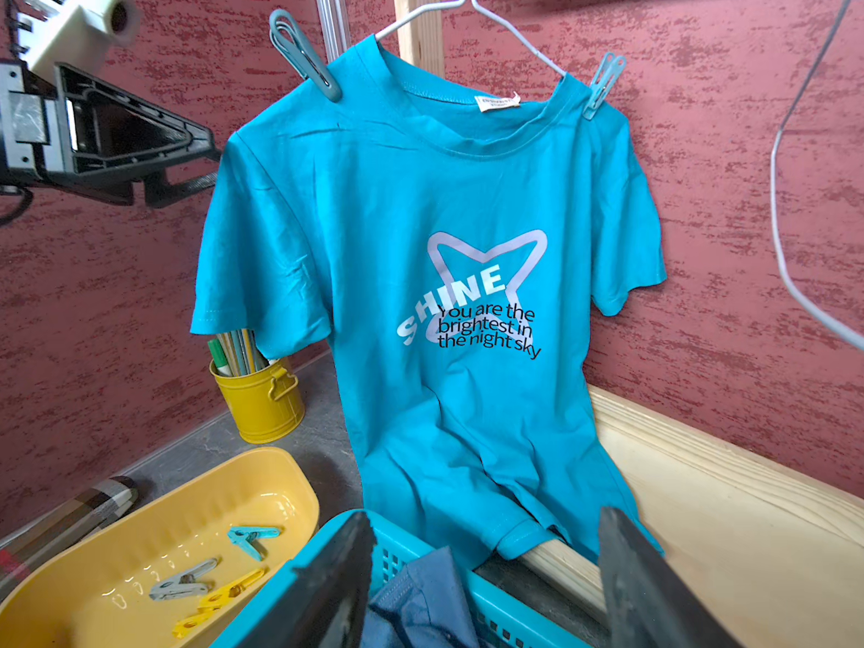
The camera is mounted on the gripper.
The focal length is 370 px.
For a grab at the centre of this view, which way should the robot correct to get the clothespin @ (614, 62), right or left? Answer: right
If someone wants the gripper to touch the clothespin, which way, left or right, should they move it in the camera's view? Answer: right
